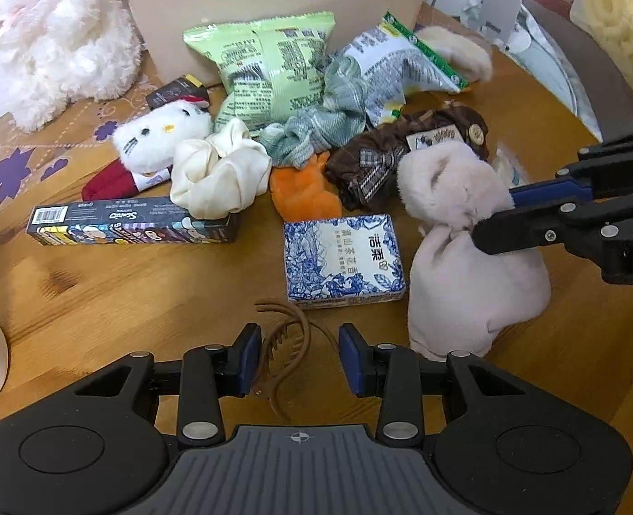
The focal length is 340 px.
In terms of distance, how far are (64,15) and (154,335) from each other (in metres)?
0.299

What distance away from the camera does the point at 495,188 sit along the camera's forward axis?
155 mm

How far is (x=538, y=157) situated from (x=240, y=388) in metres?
0.325

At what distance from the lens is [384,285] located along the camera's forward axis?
17.6 centimetres

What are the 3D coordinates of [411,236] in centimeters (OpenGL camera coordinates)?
(6.2, 1.4, -21.7)

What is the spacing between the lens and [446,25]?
1.232 ft

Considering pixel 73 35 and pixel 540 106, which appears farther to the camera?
pixel 540 106

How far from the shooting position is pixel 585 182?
0.475 ft

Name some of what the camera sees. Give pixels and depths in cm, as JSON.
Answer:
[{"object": "beige plush pouch", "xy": [465, 243], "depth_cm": 15.8}, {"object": "blue-and-white tissue pack", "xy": [343, 261], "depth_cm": 17.9}, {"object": "wooden table", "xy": [119, 280], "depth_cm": 19.5}]

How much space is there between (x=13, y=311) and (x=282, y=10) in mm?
315

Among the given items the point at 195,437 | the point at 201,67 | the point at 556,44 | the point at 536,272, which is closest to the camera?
the point at 195,437

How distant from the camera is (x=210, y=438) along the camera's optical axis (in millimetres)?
60

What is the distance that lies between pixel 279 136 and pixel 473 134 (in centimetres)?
14.5

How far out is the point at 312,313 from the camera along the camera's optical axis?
19.2 cm

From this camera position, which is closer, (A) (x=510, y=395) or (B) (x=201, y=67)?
(A) (x=510, y=395)

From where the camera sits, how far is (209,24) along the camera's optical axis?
21.1 cm

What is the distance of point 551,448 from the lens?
0.048 metres

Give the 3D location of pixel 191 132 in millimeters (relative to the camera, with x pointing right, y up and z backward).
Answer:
(-79, 80, -197)
